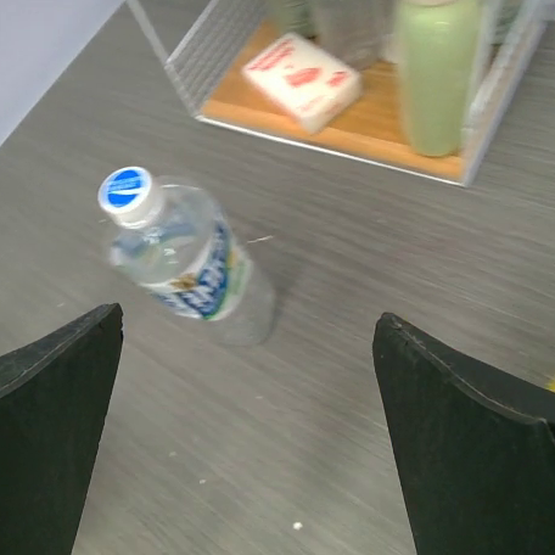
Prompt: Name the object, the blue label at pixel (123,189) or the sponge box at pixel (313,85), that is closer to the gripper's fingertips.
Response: The blue label.

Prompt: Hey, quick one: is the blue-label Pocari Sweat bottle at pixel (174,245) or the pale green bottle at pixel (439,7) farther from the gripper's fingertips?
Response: The pale green bottle.

